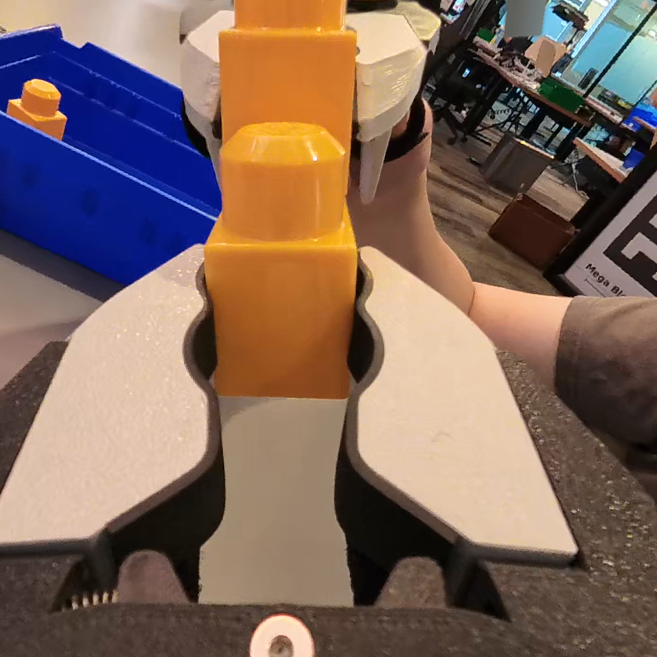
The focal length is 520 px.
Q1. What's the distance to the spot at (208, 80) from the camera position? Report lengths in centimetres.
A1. Around 13.9 cm.

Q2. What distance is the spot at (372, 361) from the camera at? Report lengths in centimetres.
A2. That's 9.4 cm.

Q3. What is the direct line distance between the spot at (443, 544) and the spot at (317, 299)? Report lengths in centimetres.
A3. Roughly 5.7 cm in a straight line.

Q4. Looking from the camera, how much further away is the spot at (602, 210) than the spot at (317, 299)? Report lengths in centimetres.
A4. Looks like 73.0 cm.

